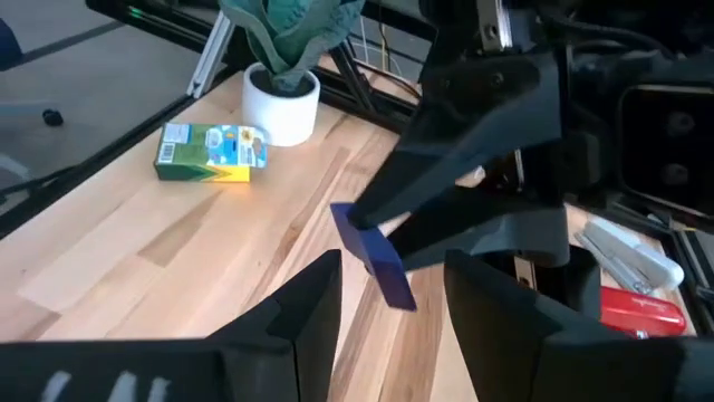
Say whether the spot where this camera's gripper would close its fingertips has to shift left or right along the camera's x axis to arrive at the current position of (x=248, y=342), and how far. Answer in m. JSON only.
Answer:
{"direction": "left", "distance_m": 0.028}

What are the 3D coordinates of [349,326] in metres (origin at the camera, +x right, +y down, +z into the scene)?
(-0.014, 0.117, 0.338)

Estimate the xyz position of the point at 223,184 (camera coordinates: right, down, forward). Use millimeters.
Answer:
(-162, -20, 414)

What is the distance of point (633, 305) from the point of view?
1.212 ft

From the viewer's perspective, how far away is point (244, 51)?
1.826ft

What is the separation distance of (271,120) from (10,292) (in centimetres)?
29.2

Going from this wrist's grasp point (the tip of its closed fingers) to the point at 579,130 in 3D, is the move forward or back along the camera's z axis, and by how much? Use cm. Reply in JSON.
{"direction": "forward", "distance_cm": 2.1}

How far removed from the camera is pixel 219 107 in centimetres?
50.5

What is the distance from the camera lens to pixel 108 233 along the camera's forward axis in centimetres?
33.9

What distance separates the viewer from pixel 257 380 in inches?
1.66

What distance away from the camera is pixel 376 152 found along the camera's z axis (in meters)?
0.523

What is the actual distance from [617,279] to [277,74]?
499mm

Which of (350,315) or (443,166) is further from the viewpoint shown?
(350,315)

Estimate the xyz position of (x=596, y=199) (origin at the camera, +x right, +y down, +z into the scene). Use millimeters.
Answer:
(80, -1, 124)

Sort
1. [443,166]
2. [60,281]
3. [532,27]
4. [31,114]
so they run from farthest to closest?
[31,114] > [60,281] > [532,27] > [443,166]

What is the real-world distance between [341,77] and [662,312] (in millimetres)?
522

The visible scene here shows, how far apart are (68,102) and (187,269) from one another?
1.763 m

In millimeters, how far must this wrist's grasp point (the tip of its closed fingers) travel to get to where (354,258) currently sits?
285

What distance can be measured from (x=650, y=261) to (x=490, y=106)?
0.455 m

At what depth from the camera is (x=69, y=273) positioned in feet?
1.006

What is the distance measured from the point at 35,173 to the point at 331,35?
1.480m

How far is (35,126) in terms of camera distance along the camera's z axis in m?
1.446

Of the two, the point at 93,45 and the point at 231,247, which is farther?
the point at 93,45

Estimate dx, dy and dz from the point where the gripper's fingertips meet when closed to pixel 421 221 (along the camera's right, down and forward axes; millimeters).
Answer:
(10, -11, 22)

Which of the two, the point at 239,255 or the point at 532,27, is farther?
the point at 239,255

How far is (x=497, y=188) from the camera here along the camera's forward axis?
0.463 feet

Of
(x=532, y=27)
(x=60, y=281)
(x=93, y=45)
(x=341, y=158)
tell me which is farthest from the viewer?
(x=93, y=45)
